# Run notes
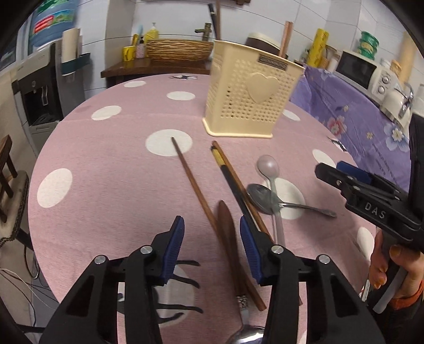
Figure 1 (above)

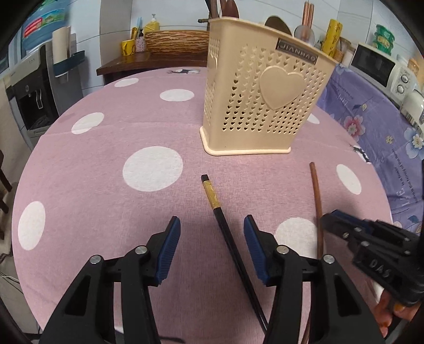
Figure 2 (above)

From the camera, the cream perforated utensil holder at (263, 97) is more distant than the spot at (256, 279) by 30 millimetres.
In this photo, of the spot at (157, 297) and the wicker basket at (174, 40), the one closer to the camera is the spot at (157, 297).
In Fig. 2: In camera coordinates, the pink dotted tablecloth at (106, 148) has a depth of 187 millimetres.
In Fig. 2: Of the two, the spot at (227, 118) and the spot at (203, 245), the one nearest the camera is the spot at (203, 245).
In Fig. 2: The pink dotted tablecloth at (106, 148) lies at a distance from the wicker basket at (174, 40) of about 638 millimetres.
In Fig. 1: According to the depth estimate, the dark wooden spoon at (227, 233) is 155 millimetres from the camera.
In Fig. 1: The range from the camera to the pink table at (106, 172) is 179 millimetres.
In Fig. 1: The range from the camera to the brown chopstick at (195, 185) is 190 millimetres.
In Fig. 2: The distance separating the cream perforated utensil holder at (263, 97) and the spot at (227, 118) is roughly 45 millimetres.
